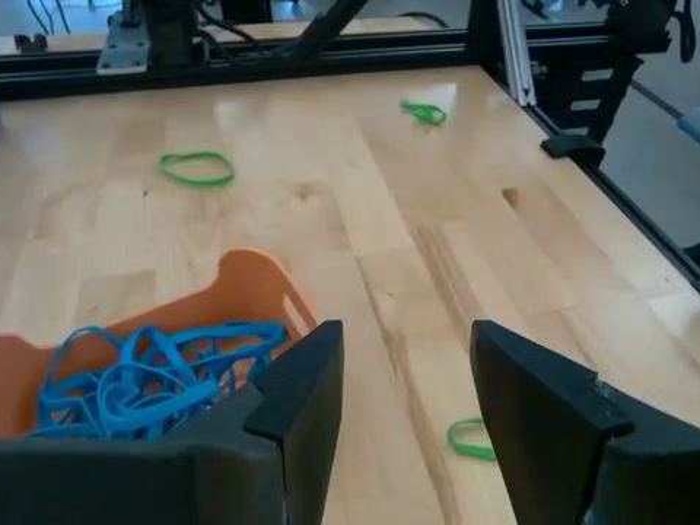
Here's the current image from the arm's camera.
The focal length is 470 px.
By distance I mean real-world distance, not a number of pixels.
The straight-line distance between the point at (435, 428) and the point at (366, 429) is 3.7 centimeters.
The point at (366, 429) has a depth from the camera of 25.4 centimeters.
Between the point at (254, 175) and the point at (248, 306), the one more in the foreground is the point at (248, 306).
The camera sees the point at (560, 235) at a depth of 36.6 centimeters.
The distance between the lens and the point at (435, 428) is 25.5 centimeters.
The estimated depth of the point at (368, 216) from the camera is 37.9 centimeters.
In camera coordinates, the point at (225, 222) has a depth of 37.2 centimeters.
